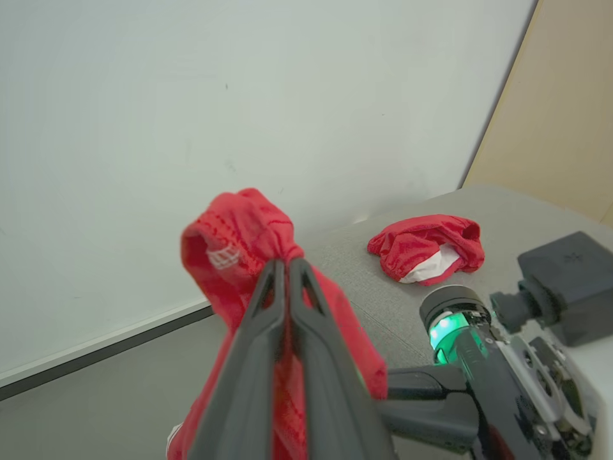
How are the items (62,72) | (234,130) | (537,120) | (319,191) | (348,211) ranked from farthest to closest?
(537,120) > (348,211) > (319,191) > (234,130) > (62,72)

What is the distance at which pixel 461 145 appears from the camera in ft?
5.01

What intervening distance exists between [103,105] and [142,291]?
404 millimetres

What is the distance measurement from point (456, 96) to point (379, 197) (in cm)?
50.0

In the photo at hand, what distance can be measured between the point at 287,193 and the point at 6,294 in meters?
0.65

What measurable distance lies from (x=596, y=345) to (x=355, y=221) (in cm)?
105.9

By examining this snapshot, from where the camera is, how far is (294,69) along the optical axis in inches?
28.17

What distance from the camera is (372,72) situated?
0.89 metres

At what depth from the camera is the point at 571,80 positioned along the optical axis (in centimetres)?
124.9

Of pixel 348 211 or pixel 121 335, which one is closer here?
pixel 121 335

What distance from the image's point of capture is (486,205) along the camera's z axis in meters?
0.91

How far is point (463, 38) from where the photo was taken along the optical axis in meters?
1.12

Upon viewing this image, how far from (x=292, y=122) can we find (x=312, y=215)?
1.031 feet

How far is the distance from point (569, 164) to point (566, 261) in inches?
58.27

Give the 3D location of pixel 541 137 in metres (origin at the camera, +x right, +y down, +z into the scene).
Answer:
(0.968, -0.384, 1.360)

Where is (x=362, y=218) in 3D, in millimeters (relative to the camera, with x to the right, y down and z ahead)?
(209, -44, 1210)

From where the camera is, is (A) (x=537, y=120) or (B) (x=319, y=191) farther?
(A) (x=537, y=120)

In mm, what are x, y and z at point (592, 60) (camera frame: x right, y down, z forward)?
(1033, -614, 1180)

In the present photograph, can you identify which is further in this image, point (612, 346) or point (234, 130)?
point (234, 130)

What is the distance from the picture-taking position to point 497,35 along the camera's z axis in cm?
127.5

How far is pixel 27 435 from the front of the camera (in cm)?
50.9

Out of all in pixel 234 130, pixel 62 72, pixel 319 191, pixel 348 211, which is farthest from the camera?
pixel 348 211

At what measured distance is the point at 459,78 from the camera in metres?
1.22
